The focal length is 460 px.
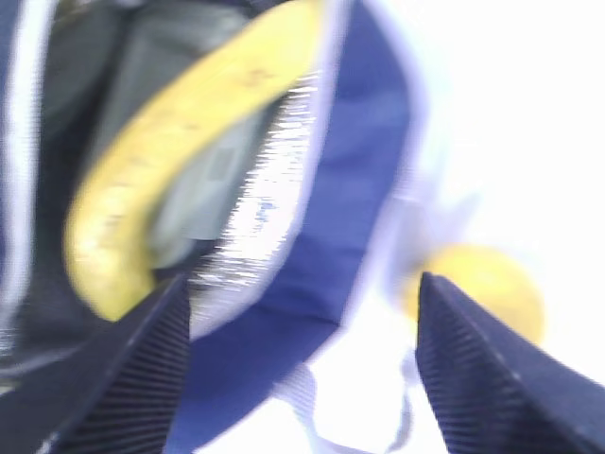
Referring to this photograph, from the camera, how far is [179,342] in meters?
0.110

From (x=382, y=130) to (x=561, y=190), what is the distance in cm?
10.0

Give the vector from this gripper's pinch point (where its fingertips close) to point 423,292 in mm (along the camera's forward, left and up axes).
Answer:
(-9, -30, 6)

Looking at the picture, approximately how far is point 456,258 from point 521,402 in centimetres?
20.6

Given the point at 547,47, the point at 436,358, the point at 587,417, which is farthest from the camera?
the point at 547,47

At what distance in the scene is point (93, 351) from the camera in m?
0.083

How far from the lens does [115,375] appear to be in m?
0.077

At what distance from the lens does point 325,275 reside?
0.971ft

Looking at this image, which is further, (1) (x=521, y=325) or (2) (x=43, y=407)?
(1) (x=521, y=325)

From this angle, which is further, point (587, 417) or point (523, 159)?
point (523, 159)

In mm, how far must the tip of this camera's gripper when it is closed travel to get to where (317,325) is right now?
182

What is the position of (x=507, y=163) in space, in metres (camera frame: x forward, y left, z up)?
(0.250, -0.109, 0.025)

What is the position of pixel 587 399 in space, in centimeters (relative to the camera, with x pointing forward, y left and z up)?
(6.8, -4.1, -2.8)

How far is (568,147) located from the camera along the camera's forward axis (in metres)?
0.237

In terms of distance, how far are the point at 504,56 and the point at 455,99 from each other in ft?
0.104

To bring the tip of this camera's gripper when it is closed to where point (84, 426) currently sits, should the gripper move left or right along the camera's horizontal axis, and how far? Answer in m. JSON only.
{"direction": "left", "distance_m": 0.030}

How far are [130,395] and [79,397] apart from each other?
16 mm

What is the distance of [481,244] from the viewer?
0.853ft

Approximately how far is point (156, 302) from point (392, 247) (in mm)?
201

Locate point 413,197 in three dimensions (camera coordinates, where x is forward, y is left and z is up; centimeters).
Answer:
(27.4, -6.4, 0.8)

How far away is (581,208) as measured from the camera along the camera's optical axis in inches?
9.34

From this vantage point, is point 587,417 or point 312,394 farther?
point 312,394

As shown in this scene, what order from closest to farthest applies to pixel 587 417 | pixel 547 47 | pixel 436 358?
pixel 587 417, pixel 436 358, pixel 547 47

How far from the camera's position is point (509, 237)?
0.832 ft

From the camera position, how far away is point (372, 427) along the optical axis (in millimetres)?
298

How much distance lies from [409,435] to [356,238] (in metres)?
0.125

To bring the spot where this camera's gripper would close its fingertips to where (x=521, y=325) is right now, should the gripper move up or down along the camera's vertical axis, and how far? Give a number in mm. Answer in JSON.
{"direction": "down", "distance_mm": 38}
